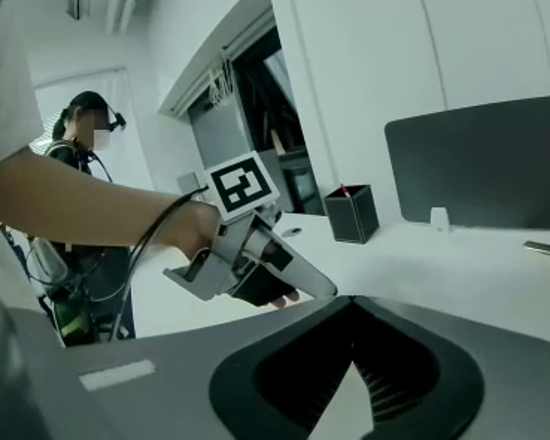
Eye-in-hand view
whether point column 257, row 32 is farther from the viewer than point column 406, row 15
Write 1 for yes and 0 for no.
1
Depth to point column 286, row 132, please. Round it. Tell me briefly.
The distance from the camera to point column 286, row 132 is 1.61 m.
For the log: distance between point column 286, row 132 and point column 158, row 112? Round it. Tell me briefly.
The distance from point column 286, row 132 to point column 158, row 112 is 1.56 m.
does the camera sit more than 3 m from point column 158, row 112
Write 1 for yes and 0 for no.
0
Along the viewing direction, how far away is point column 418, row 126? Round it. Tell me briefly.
Looking through the camera, point column 418, row 126 is about 0.33 m away.
